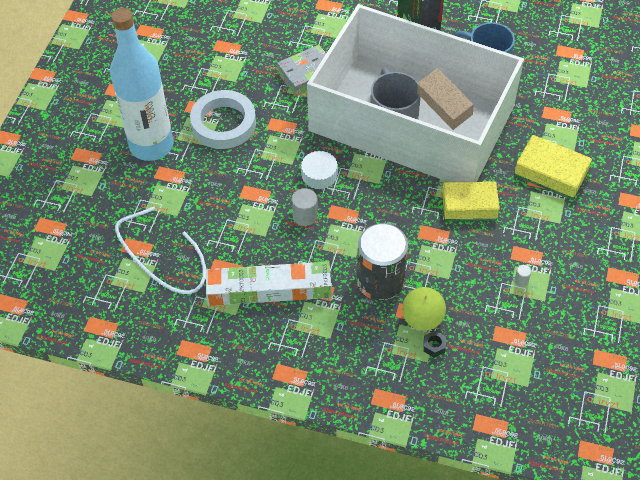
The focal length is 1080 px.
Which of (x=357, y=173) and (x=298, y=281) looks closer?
(x=298, y=281)

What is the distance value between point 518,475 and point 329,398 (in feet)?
0.95

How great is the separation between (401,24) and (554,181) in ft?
1.22

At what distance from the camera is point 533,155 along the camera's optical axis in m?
1.76

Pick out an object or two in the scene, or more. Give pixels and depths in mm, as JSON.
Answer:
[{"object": "sponge", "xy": [552, 167], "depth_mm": 1750}, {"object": "cylinder", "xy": [304, 207], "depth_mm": 1697}]

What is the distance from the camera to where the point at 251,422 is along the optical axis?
2.35 metres

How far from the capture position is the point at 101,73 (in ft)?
6.31

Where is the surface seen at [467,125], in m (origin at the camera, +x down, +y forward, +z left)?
(-0.196, 1.843, -0.253)

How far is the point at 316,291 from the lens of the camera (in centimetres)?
164.1

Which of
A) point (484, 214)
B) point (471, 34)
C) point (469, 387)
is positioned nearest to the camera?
point (469, 387)

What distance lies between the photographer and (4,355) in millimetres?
2445

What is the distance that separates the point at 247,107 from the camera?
1844 mm

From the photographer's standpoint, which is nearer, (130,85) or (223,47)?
(130,85)

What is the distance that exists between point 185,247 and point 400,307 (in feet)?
1.17

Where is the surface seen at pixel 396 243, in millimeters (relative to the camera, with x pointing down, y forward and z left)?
(5, 1584, -113)

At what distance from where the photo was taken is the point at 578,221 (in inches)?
68.27

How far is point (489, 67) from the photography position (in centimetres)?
181.3

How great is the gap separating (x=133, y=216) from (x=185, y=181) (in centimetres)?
10.8
